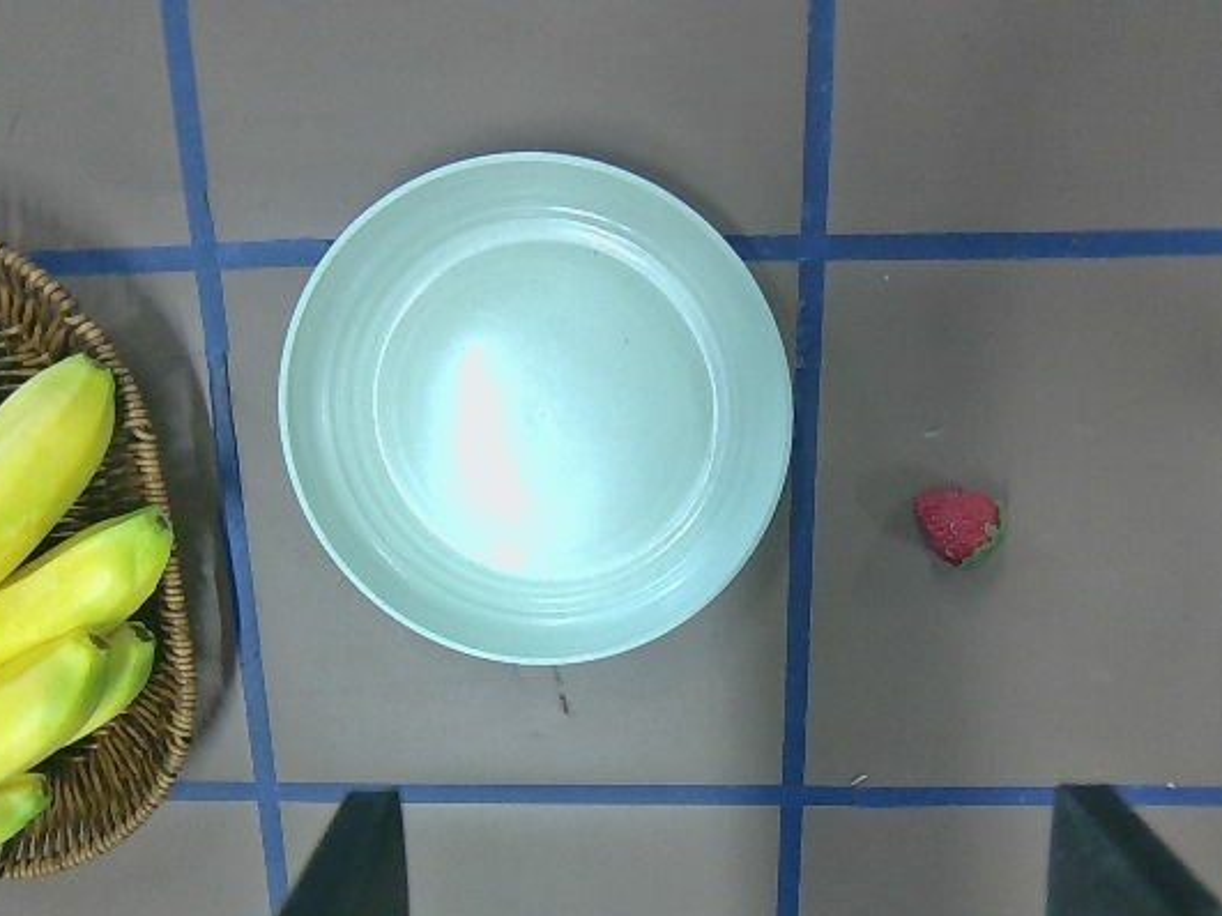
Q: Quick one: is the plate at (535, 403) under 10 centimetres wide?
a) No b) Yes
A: a
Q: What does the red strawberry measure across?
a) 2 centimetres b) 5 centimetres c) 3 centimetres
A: c
